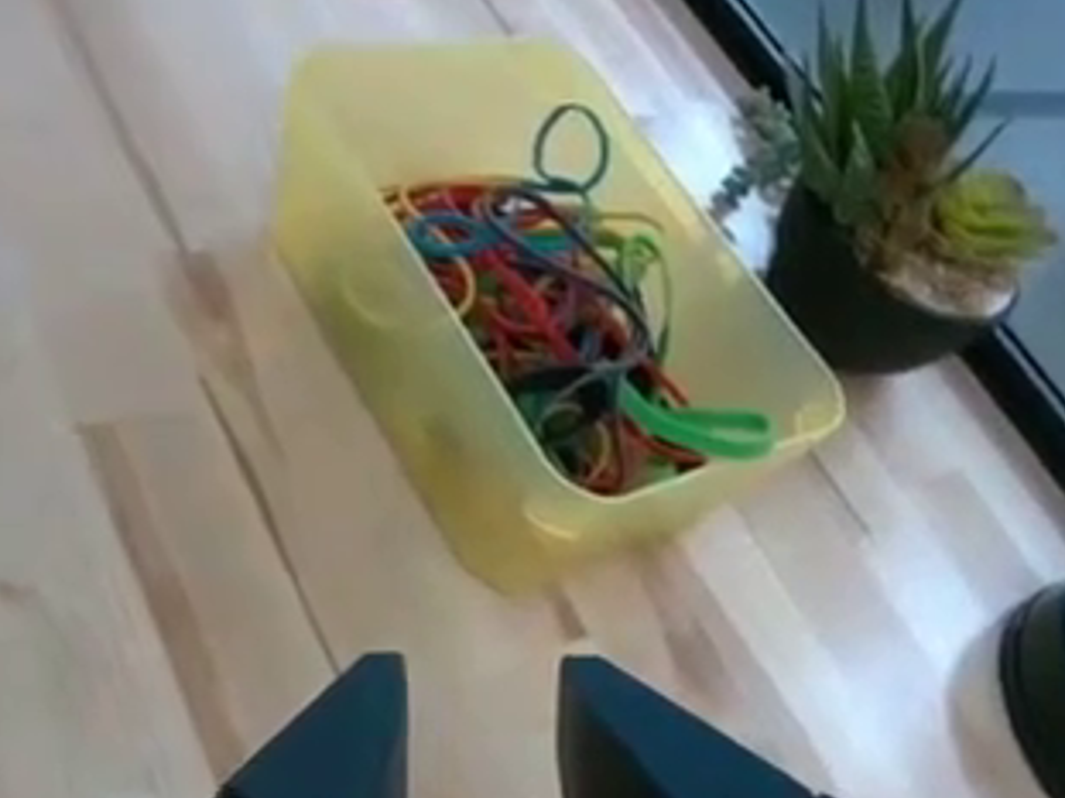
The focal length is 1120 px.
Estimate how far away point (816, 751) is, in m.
0.366
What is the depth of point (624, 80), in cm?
54.8
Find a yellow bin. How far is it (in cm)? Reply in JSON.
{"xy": [409, 361], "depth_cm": 34.3}
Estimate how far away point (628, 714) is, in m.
0.092
